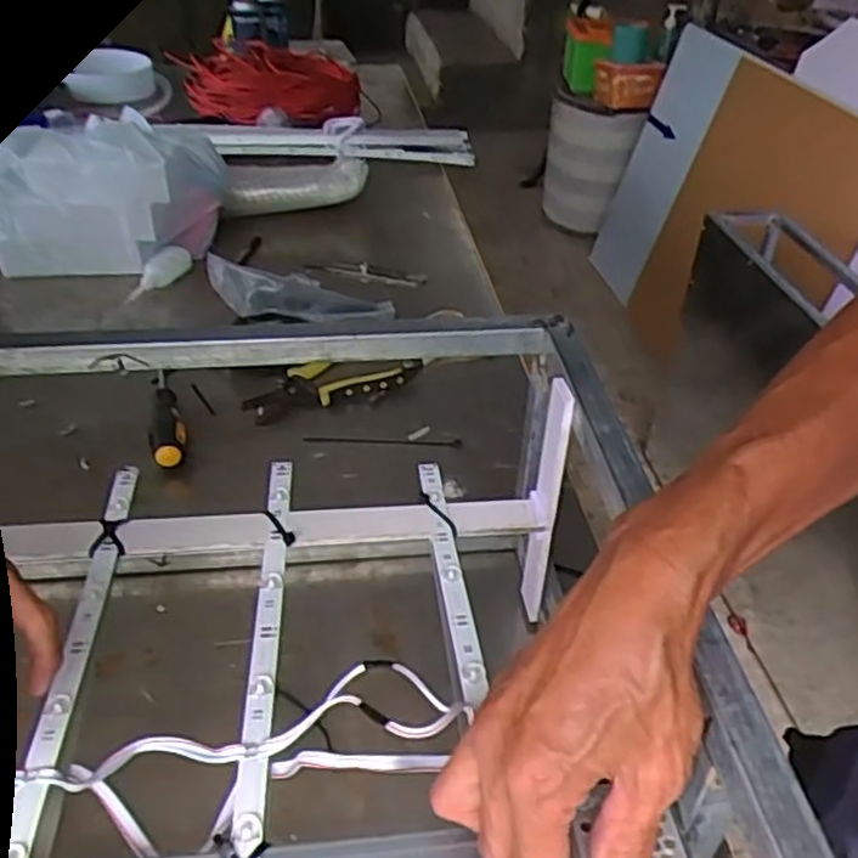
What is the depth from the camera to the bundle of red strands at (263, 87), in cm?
138.8
